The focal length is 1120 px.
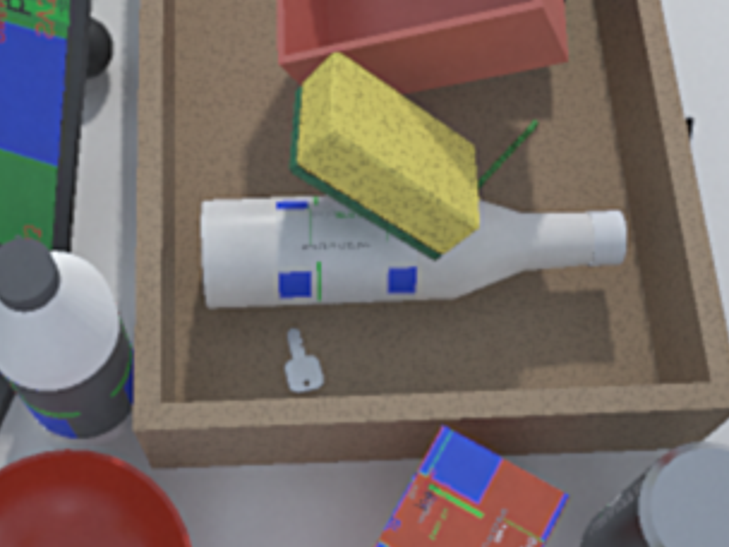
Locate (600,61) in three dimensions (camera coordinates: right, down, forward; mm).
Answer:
(149, -135, 734)

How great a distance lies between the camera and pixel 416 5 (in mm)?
663

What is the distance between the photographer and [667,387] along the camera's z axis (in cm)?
56.7

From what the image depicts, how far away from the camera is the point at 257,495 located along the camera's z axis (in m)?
0.607

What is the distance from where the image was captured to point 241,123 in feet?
2.305

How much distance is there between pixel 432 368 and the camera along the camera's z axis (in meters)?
0.641

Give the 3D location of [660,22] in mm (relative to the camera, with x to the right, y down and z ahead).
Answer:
(167, -142, 659)

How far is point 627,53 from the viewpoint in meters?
0.687

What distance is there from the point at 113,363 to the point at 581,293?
279 millimetres

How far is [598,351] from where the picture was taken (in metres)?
0.651

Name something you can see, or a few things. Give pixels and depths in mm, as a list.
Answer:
- bottle (58, 341): 500 mm
- can (687, 536): 488 mm

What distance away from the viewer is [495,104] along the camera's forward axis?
71.7cm
